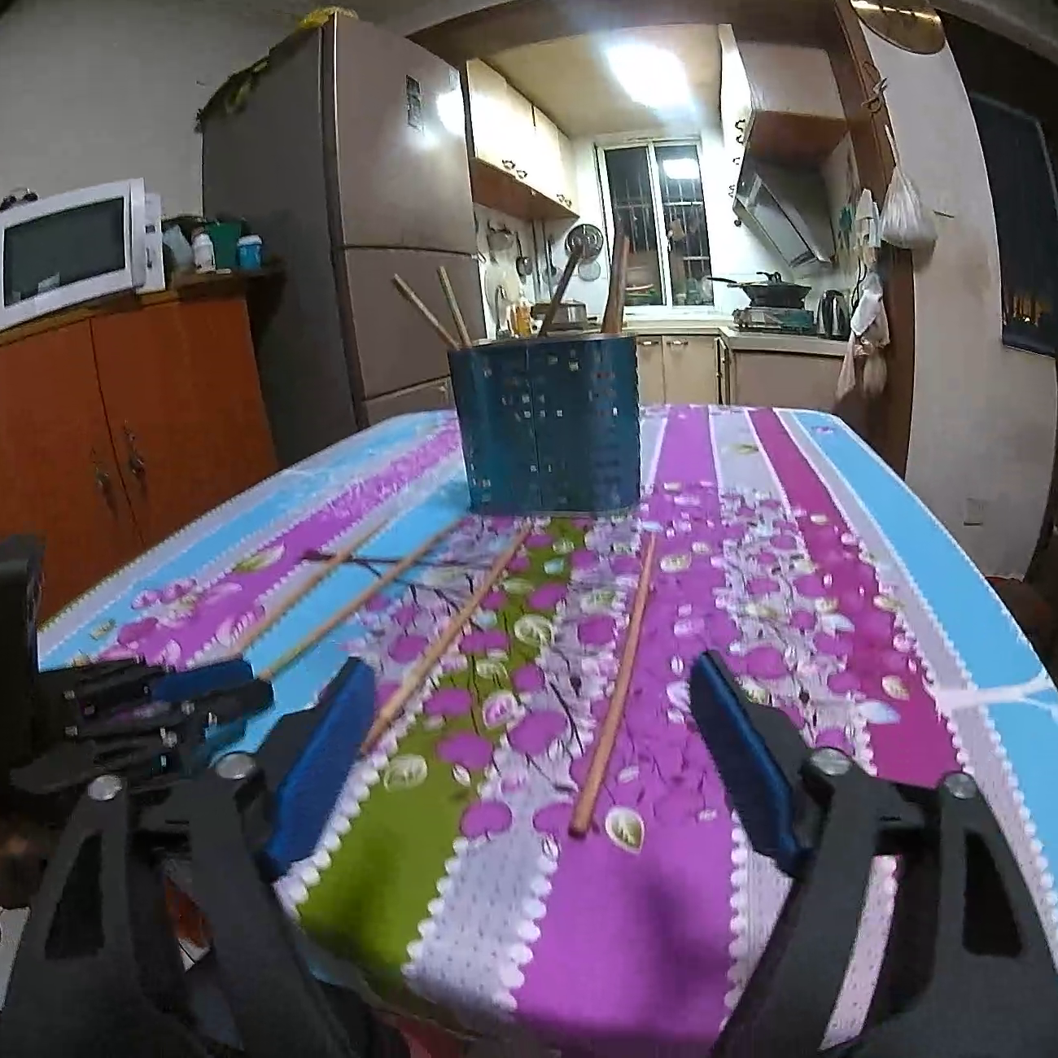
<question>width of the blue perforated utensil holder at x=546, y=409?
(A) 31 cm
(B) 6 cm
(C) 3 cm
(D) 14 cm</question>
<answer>D</answer>
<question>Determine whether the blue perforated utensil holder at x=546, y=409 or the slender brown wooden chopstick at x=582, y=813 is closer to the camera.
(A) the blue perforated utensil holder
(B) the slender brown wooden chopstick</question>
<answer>B</answer>
